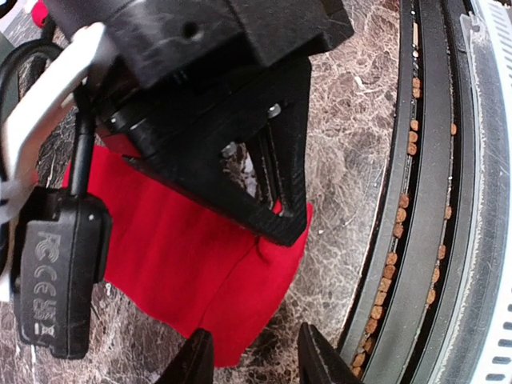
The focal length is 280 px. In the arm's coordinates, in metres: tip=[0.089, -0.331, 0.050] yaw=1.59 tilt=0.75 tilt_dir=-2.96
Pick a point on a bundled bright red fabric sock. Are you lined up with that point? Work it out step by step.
Bundled bright red fabric sock: pixel (194, 270)
Spot straight below the gripper: (263, 324)
Offset right in the image ≈ -0.036 m
Offset up in the image ≈ 0.027 m
Image right, in the arm's axes = (cos(yaw), sin(yaw)) = (cos(1.59), sin(1.59)) = (-0.019, 1.000)
Image up, in the arm's axes = (-sin(yaw), cos(yaw)) = (-1.000, -0.019)
Move = offset right × image right + offset up × image up = -0.036 × (-0.019, 1.000) + 0.027 × (-1.000, -0.019) = (-0.026, -0.037) m
Target = tip + move = (0.089, -0.331) + (-0.026, -0.037) = (0.063, -0.368) m
Length of the move = √((-0.026)² + (-0.037)²) = 0.045 m
Lined up (within 0.02 m)? 0.045 ≥ 0.02, so no
